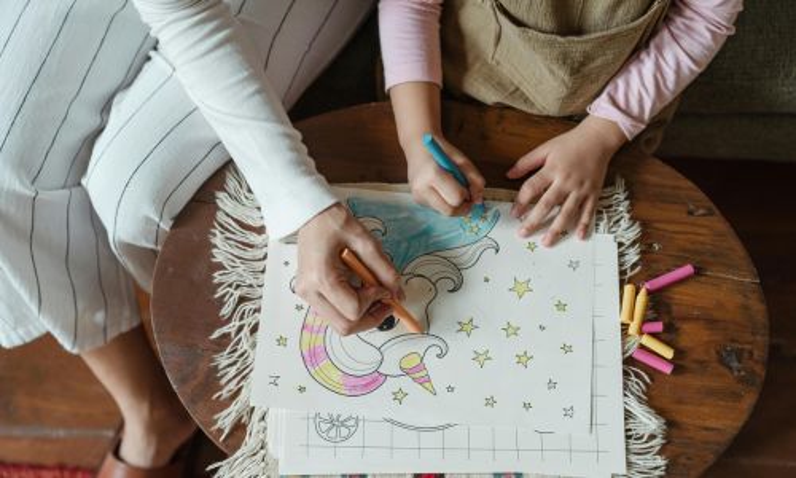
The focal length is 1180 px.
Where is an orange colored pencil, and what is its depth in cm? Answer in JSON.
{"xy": [373, 281], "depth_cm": 102.4}
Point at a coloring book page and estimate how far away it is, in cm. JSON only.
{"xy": [462, 314], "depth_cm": 104.1}
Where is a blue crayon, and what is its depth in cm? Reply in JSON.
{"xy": [449, 169], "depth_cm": 105.9}
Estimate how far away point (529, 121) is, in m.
1.14
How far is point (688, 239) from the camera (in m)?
1.08
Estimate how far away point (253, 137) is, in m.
1.05
